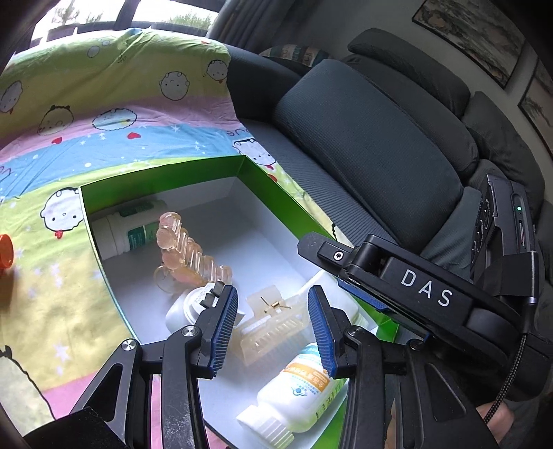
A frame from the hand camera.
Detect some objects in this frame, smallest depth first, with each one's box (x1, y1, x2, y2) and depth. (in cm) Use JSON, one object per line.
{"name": "white pill bottle", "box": [237, 343, 346, 449], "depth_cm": 10.6}
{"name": "white pill bottle", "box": [91, 200, 167, 260], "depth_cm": 15.8}
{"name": "green cardboard box", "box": [81, 155, 397, 449], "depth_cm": 28.3}
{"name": "gray sofa cushion", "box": [242, 120, 395, 245], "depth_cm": 48.4}
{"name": "dark gray sofa", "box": [227, 29, 553, 449], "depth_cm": 52.5}
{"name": "gray sofa cushion", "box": [274, 60, 462, 253], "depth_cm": 54.7}
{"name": "gray sofa cushion", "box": [226, 45, 301, 121], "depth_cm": 55.3}

